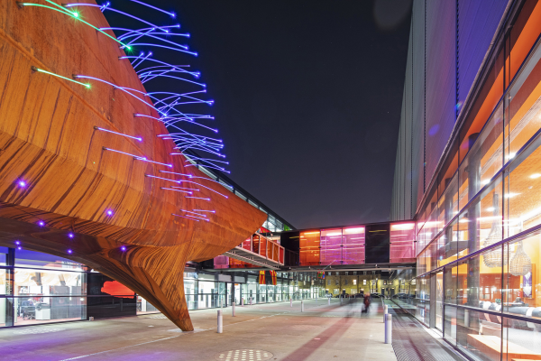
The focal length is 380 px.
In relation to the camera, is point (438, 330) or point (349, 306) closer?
point (438, 330)

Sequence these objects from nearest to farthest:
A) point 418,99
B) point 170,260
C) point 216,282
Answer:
point 170,260 < point 418,99 < point 216,282

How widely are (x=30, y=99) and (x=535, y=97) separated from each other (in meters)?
7.07

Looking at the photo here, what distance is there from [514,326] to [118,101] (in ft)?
25.1

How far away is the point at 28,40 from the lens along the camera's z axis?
13.6 feet

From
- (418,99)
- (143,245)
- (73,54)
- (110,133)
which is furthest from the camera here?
(418,99)

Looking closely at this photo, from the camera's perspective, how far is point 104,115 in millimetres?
5645

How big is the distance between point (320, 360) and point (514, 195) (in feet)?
20.2

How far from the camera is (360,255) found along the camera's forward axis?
29.2m

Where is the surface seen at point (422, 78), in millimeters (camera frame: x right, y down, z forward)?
(8950, -6029, 22297)

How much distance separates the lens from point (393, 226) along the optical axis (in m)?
28.6

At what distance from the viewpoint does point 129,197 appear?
698 cm

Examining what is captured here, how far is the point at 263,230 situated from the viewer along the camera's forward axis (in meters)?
40.2

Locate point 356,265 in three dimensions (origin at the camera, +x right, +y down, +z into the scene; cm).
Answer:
(657, 650, 2886)

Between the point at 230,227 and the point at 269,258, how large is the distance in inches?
565

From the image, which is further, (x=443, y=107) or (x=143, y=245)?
(x=443, y=107)

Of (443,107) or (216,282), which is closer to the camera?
(443,107)

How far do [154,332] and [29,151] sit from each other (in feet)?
40.7

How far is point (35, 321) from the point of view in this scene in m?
17.5

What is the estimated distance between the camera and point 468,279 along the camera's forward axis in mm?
10031

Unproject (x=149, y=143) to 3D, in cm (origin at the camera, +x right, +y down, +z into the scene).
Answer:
(-246, -76, 767)

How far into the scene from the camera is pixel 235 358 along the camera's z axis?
32.5ft

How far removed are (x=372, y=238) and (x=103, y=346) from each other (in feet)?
71.3
